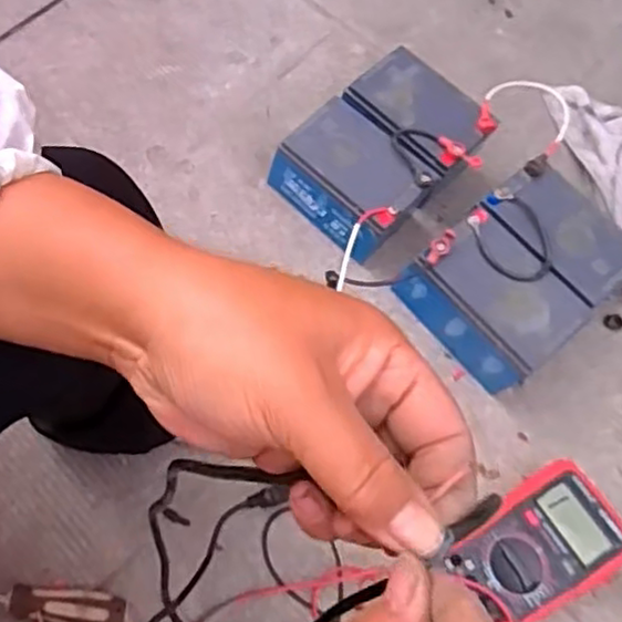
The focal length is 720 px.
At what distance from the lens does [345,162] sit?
795 millimetres

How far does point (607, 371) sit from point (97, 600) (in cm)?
57.7

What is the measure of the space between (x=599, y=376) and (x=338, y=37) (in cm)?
51.2

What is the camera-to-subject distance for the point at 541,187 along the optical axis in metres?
0.829

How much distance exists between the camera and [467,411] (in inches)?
32.98

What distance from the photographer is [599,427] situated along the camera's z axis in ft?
2.825

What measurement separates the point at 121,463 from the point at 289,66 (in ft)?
1.776

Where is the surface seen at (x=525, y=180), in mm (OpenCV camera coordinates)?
(222, -148, 828)

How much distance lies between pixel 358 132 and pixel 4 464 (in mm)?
513

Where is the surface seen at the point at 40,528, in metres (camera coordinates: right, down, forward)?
(-0.264, 0.205, 0.707)

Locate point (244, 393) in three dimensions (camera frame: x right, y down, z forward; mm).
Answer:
(-23, 24, 234)

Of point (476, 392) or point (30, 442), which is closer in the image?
point (30, 442)

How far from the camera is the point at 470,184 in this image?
3.066ft

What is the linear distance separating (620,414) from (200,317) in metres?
0.730

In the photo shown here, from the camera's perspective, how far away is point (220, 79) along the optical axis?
903 mm

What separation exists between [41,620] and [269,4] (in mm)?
780

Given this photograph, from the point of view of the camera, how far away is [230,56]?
0.917m

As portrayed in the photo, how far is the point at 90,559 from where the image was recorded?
2.321 feet

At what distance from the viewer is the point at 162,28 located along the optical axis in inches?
35.54
